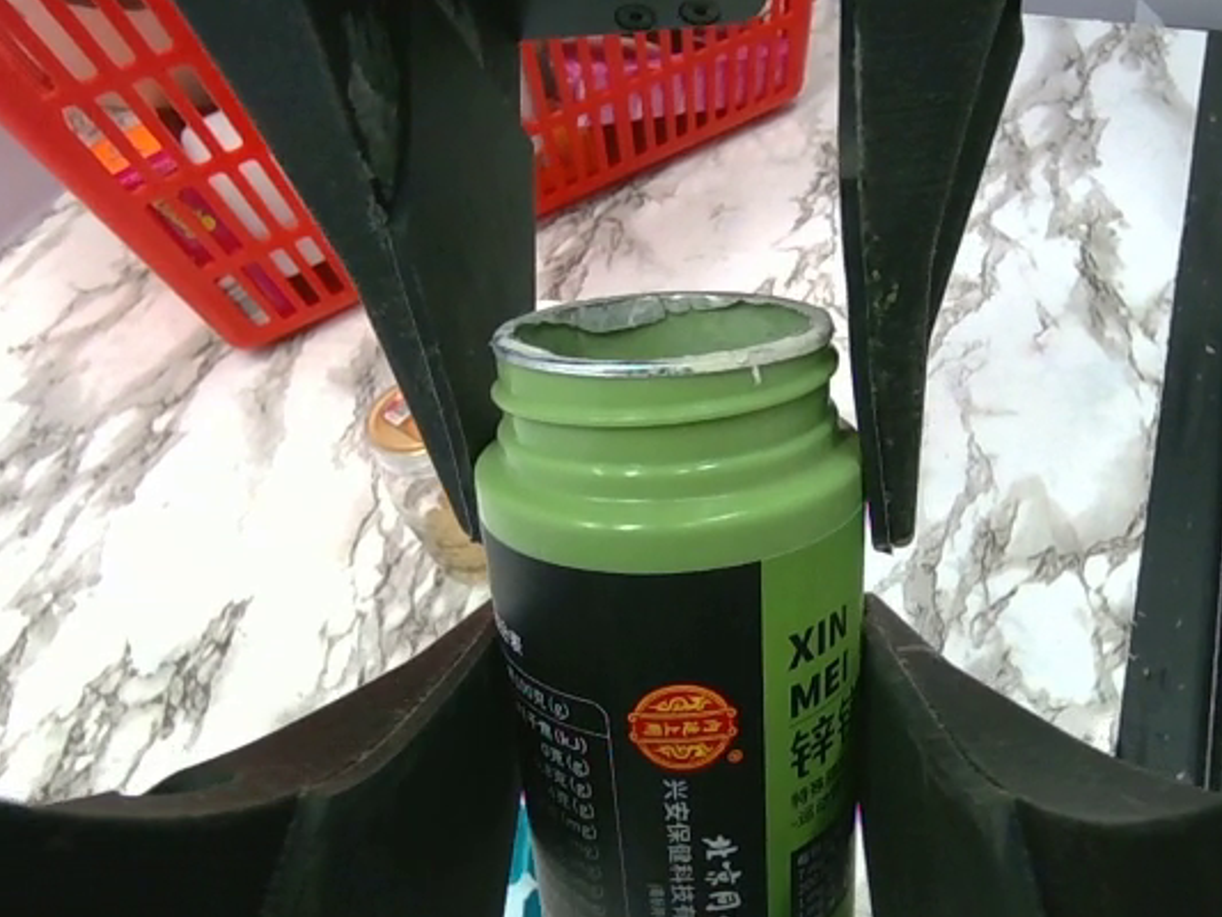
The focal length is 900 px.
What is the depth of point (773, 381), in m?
0.094
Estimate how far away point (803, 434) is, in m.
0.100
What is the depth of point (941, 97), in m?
0.084
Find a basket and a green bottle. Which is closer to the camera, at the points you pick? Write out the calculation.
Basket: at (106, 81), depth ≈ 35.5 cm
Green bottle: at (670, 471), depth ≈ 9.3 cm
Comparison: 9.3 < 35.5
Closer to the camera: green bottle
